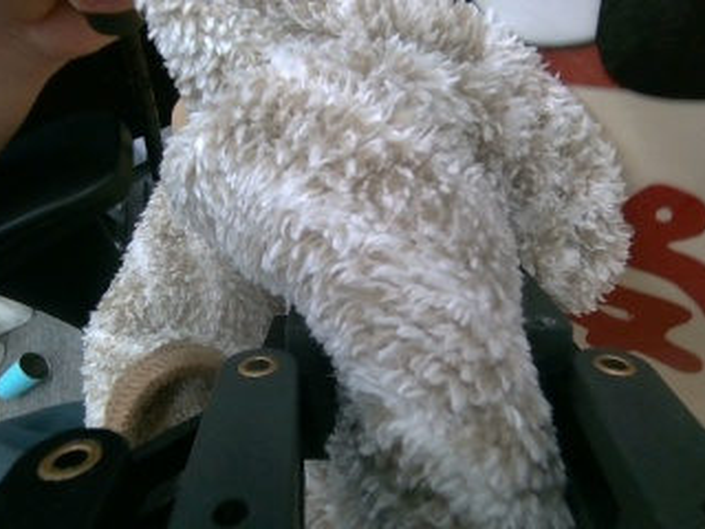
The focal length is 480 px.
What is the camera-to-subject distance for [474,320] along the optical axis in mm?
71

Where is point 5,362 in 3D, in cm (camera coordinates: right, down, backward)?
(-90.7, 25.7, -127.6)

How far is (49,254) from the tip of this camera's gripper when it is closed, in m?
0.302

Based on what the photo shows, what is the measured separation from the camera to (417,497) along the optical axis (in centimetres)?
6.8

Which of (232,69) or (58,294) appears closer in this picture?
(232,69)

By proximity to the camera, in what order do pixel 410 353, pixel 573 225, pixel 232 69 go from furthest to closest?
pixel 573 225 > pixel 232 69 > pixel 410 353

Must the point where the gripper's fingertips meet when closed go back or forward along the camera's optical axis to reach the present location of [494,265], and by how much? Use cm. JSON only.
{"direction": "back", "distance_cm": 3.5}

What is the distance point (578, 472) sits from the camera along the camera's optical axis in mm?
67

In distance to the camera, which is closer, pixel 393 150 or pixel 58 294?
pixel 393 150

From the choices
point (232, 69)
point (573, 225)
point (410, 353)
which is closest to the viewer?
point (410, 353)

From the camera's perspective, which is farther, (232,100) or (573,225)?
(573,225)

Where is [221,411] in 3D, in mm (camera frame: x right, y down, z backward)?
(-18, 20, -66)

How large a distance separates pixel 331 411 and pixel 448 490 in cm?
2.4

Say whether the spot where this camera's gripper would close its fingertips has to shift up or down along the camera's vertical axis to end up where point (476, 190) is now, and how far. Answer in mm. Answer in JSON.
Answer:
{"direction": "up", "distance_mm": 19}

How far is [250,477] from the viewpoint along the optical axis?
54 millimetres

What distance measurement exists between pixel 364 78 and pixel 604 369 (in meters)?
0.063

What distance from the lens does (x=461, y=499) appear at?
0.065 m

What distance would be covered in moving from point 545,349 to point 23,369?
1.381 meters

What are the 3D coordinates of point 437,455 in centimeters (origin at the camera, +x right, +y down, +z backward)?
(1.2, 2.6, -6.6)

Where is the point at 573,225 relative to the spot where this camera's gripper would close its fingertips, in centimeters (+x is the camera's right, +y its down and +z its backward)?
(4.4, -1.6, -0.8)

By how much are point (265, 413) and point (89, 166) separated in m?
0.278

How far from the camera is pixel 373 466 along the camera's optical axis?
73 millimetres

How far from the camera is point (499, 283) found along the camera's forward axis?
7.6 cm

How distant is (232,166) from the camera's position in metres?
0.083

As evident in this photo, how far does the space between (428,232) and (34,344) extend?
4.871ft

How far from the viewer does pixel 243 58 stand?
0.297 ft
